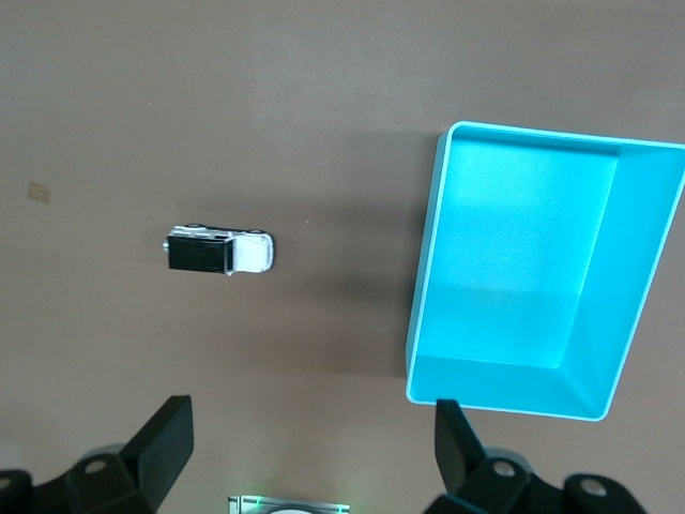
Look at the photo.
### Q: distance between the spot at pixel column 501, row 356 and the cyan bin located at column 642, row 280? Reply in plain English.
Close to 204 millimetres.

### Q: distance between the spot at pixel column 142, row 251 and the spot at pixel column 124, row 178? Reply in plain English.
Close to 97 millimetres.

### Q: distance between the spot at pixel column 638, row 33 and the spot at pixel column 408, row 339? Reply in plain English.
Close to 447 millimetres.

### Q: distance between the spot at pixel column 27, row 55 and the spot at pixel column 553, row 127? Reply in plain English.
Close to 635 millimetres.

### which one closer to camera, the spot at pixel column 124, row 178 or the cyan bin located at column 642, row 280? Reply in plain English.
The cyan bin located at column 642, row 280 is in front.

